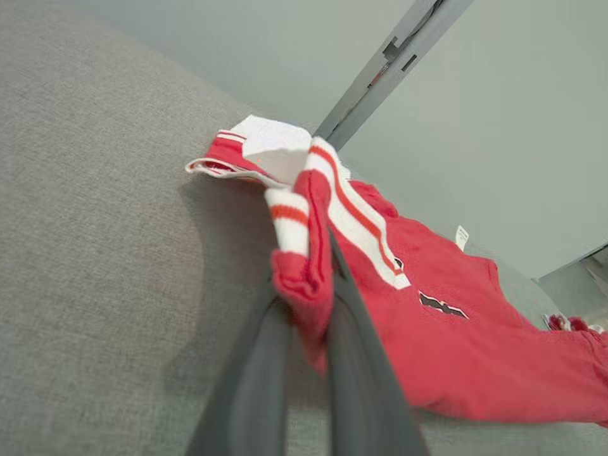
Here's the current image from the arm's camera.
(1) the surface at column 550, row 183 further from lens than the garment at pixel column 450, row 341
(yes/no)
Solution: Yes
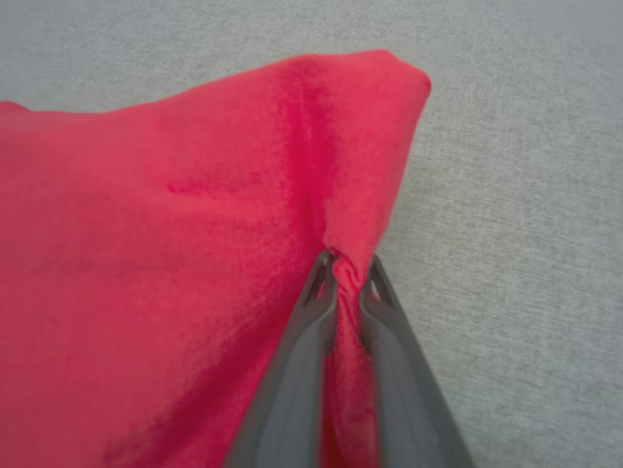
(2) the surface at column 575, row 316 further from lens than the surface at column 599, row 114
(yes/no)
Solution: No
